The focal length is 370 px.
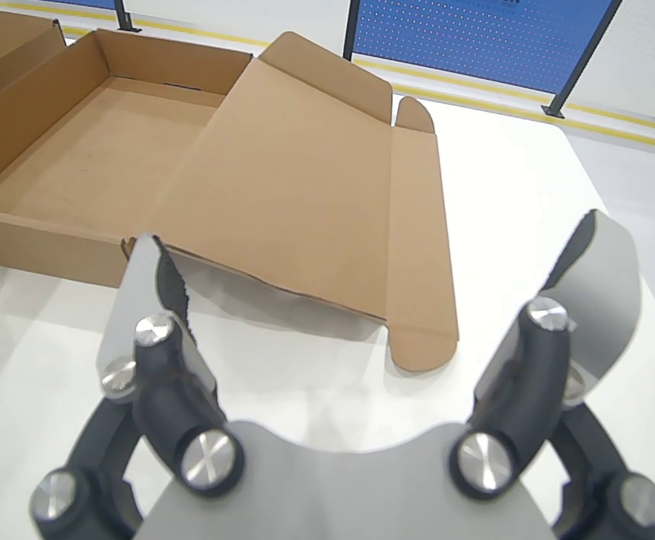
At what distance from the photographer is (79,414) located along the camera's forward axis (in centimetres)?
25.8

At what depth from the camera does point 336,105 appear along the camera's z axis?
454 mm

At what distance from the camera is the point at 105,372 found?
0.087m

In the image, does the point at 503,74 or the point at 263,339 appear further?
the point at 503,74

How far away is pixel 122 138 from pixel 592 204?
0.589 m

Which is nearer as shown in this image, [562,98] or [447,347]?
[447,347]

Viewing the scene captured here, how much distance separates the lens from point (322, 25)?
6.816 ft

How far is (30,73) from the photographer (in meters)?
0.368

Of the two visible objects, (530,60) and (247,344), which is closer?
(247,344)

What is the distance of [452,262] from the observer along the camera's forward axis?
14.24 inches

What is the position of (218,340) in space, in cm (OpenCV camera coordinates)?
(-8.3, 5.4, 29.6)

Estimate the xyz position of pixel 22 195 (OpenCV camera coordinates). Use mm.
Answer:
(-297, -71, 353)

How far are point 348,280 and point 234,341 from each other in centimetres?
10.3

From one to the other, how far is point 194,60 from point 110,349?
48.6 cm

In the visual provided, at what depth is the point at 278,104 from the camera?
1.317ft

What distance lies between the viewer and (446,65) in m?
2.157

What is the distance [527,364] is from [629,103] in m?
3.013

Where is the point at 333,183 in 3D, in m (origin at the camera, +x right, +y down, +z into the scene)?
(0.007, -0.088, 0.370)

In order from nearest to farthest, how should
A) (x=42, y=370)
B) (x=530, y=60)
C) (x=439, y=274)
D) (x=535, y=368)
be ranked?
(x=535, y=368) → (x=42, y=370) → (x=439, y=274) → (x=530, y=60)

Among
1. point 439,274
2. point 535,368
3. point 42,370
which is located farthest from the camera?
point 439,274

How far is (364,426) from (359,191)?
22.2 cm

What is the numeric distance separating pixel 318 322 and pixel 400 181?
203 millimetres

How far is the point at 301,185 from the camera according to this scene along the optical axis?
35.1cm
